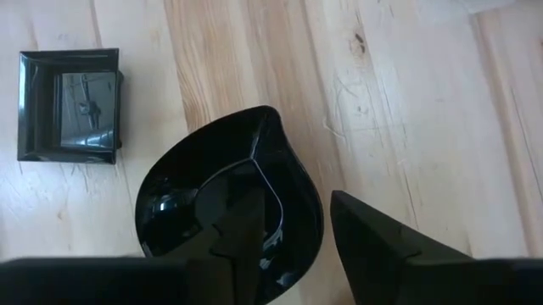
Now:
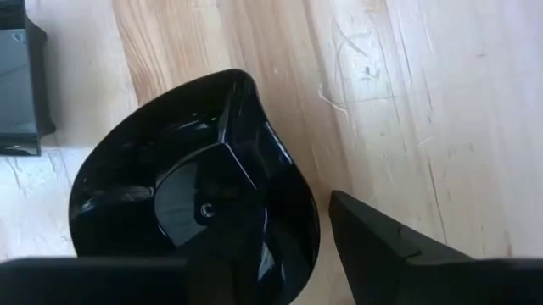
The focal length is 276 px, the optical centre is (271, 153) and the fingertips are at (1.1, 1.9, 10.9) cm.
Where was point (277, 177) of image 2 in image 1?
[292, 186]
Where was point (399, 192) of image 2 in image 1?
[383, 200]
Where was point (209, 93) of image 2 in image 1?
[245, 123]
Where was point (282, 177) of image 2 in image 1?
[296, 186]
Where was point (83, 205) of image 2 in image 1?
[145, 203]
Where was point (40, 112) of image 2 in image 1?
[114, 132]
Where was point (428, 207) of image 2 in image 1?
[406, 212]
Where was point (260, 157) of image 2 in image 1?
[280, 170]
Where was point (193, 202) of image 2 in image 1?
[226, 203]
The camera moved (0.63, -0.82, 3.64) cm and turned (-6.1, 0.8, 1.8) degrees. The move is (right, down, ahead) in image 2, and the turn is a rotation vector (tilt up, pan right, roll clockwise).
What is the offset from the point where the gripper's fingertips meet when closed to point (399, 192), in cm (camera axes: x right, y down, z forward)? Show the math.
Match in image 1: (383, 200)
Lens distortion: small
Corrected for the turn = (383, 200) rotated by (6.1, -0.8, -1.8) degrees = (378, 167)
Disparity in y = 167 − 192 = -25 px
Pixels from centre = 167 − 153 = 14 px
Depth = (focal length × move down − pixels from centre × move ahead) ÷ disparity = (276 × (-0.82) − 14 × 3.64) ÷ (-25) = (-226.32 − 50.96) ÷ (-25) = -277.28 ÷ (-25) = 11.1 cm
Right of the camera = (x − centre x) × depth ÷ focal length = (399 − 271) × 11.1 ÷ 276 = 5.1 cm
Down from the camera = (y − centre y) × depth ÷ focal length = (192 − 153) × 11.1 ÷ 276 = 1.6 cm
From the fingertips = (right, down, depth) − fingertips = (5.1, 1.6, 11.1) − (1.1, 1.9, 10.9) = (4.0, -0.3, 0.2) cm
Between the fingers? maybe
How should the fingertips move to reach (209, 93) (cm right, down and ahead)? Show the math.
Match in image 1: (245, 123)
Lens distortion: small
Corrected for the turn = (245, 123) rotated by (6.1, -0.8, -1.8) degrees = (239, 94)
Disparity in x = 239 − 209 = 30 px
Pixels from centre = 239 − 271 = -32 px
Depth = (focal length × move right − pixels from centre × move ahead) ÷ disparity = (276 × 0.63 − (-32) × 3.64) ÷ 30 = (173.88 − (-116.48)) ÷ 30 = 290.36 ÷ 30 = 9.7 cm
Right of the camera = (x − centre x) × depth ÷ focal length = (209 − 271) × 9.7 ÷ 276 = -2.2 cm
Down from the camera = (y − centre y) × depth ÷ focal length = (93 − 153) × 9.7 ÷ 276 = -2.1 cm
From the fingertips = (right, down, depth) − fingertips = (-2.2, -2.1, 9.7) − (1.1, 1.9, 10.9) = (-3.3, -4.0, -1.2) cm
Between the fingers? no
